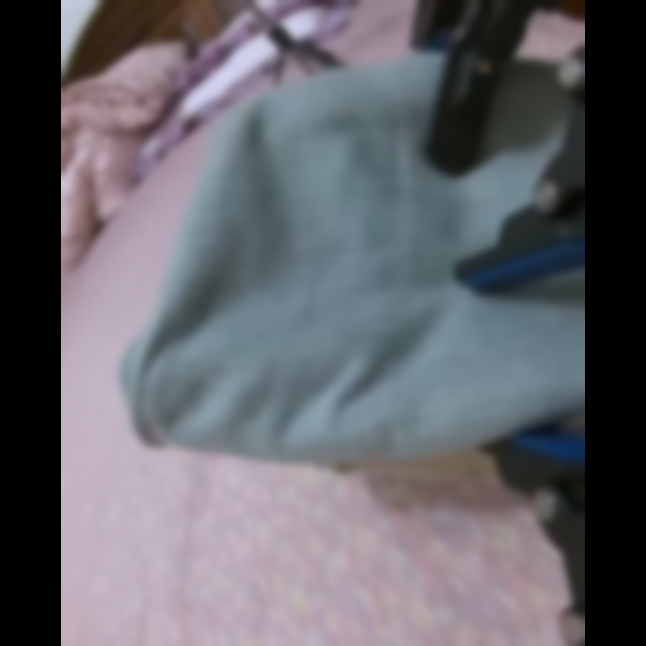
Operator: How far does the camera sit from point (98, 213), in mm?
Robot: ~1148 millimeters.
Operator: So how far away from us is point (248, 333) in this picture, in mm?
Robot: ~140 millimeters.
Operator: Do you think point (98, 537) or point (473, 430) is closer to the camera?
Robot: Point (473, 430).
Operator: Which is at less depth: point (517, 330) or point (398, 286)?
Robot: Point (517, 330).
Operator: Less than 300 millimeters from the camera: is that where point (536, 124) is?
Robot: Yep.
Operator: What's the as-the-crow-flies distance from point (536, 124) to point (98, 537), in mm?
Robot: ~512 millimeters.
